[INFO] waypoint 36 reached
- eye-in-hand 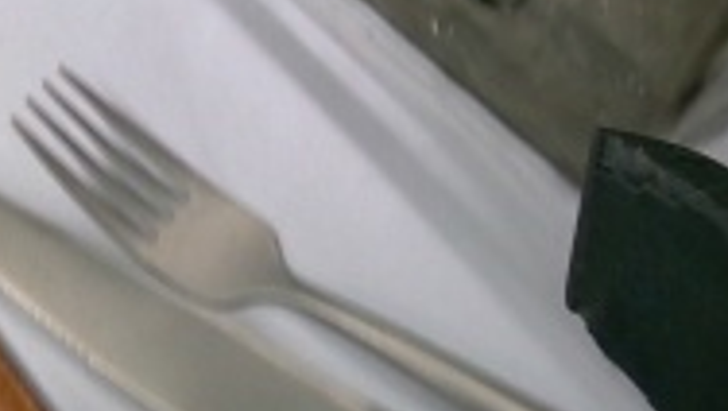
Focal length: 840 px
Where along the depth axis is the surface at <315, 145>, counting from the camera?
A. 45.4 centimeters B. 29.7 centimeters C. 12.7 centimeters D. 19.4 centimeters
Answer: D. 19.4 centimeters
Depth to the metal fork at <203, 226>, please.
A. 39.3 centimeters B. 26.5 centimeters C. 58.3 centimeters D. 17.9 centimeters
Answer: D. 17.9 centimeters
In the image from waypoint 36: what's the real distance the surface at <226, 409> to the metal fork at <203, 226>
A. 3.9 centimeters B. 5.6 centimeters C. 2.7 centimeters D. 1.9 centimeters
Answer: A. 3.9 centimeters
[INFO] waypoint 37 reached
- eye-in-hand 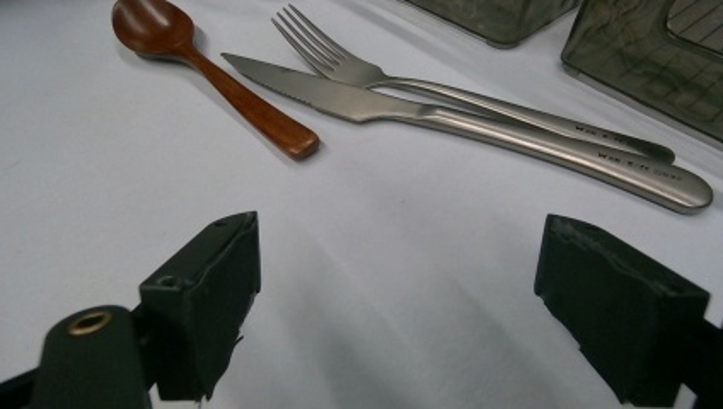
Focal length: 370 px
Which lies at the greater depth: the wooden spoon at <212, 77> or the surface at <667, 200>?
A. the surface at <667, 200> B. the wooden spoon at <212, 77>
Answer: B. the wooden spoon at <212, 77>
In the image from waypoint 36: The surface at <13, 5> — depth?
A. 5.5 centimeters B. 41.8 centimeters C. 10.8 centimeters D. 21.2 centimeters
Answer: D. 21.2 centimeters
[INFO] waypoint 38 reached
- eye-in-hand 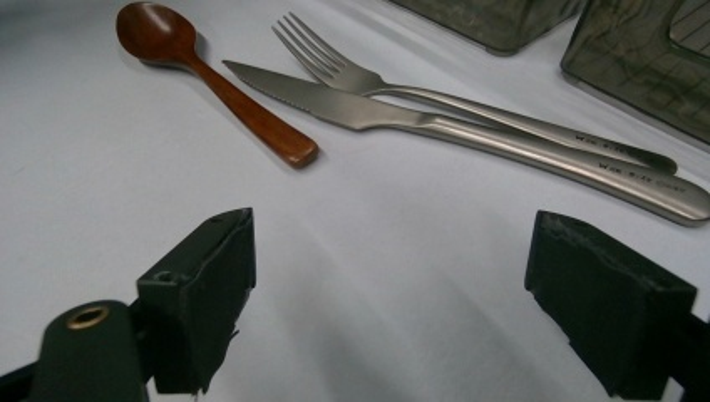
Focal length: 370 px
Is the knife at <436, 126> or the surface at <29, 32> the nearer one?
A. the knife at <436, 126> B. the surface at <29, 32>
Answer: A. the knife at <436, 126>
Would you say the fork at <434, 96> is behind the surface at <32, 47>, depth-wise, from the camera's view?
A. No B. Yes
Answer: A. No
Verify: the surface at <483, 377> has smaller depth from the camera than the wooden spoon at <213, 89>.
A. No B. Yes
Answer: B. Yes
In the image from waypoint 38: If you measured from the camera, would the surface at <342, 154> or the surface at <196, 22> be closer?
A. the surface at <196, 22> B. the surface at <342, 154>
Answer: B. the surface at <342, 154>
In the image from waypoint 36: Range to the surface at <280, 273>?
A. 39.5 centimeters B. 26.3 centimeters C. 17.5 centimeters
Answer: C. 17.5 centimeters
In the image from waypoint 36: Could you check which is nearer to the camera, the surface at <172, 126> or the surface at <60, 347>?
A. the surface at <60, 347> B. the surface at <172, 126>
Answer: A. the surface at <60, 347>
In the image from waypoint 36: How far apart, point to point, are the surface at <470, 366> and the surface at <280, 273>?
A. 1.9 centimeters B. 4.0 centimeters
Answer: B. 4.0 centimeters
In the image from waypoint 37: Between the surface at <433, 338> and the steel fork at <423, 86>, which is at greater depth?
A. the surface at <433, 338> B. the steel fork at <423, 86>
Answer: B. the steel fork at <423, 86>
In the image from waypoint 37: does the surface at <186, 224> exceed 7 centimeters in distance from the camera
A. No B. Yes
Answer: B. Yes
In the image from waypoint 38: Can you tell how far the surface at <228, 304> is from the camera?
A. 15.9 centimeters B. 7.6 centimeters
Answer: B. 7.6 centimeters
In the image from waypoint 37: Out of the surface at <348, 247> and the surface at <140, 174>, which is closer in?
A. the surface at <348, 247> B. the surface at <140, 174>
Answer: A. the surface at <348, 247>
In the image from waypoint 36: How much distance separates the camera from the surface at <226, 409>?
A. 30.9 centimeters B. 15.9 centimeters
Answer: B. 15.9 centimeters
